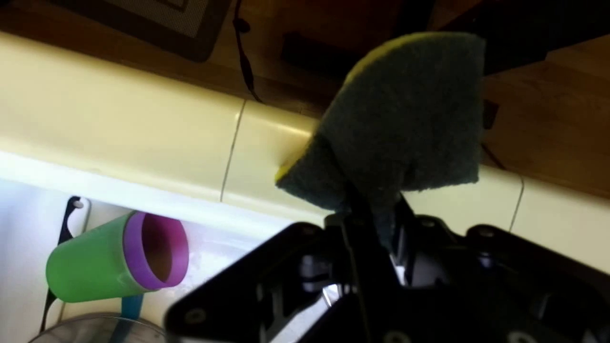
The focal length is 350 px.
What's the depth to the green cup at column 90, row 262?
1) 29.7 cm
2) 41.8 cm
1)
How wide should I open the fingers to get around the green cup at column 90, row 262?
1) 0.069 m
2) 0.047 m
1)
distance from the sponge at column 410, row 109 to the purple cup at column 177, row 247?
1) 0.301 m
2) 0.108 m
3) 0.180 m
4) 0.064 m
1)
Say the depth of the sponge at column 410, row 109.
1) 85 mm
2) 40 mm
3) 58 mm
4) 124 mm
4)
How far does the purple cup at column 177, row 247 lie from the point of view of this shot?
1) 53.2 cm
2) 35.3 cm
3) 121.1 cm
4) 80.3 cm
2)
